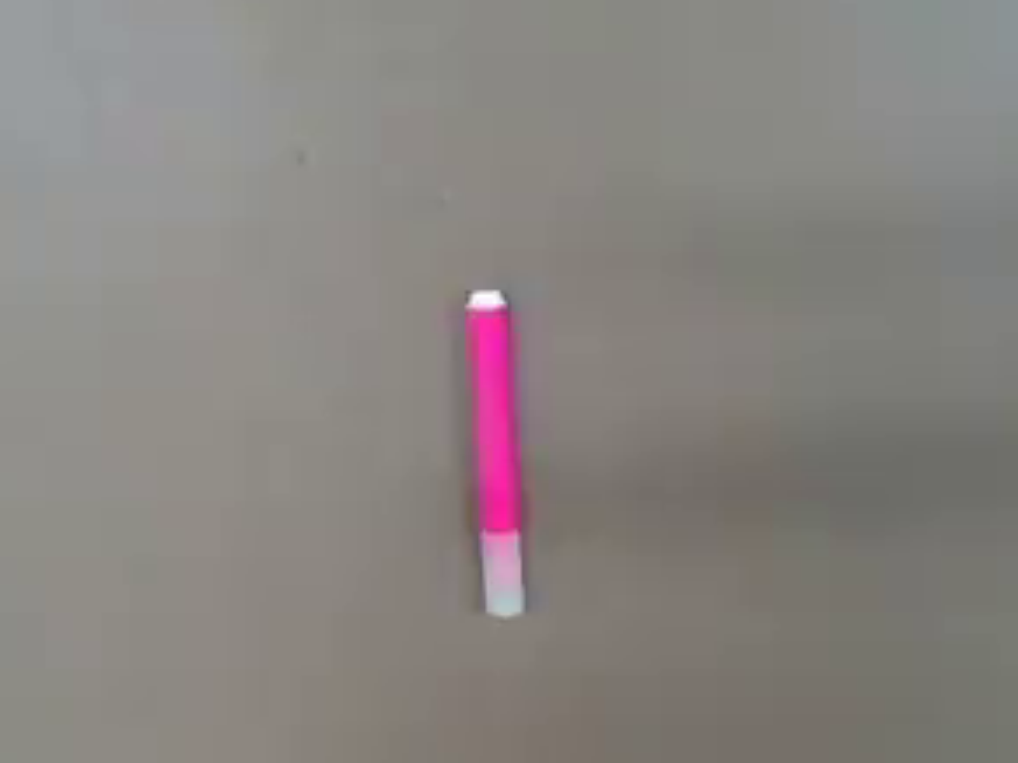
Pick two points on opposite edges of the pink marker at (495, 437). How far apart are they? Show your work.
Real size ≈ 13.4 cm
Edge pixels: (488, 291), (505, 616)
Size in pixels = sqrt((505 - 488)^2 + (616 - 291)^2) = 325 px
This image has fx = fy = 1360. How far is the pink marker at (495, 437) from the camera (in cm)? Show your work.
Depth = focal length * real size / size in pixels = 1360 * 13.4 / 325 = 56.1 cm
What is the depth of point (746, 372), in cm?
54.6
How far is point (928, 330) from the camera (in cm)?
54.2
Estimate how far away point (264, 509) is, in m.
0.561
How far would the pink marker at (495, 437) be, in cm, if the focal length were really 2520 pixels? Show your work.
Depth = focal length * real size / size in pixels = 2520 * 13.4 / 325 = 103.9 cm
